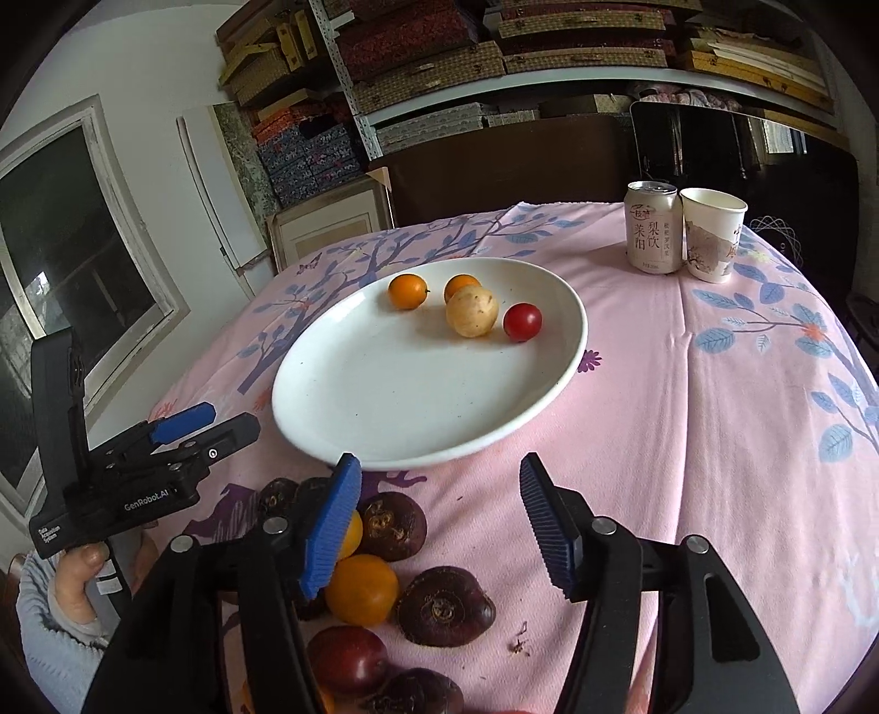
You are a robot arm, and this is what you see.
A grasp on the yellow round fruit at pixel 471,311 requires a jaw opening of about 4.0 cm.
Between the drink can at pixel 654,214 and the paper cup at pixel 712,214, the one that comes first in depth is the paper cup.
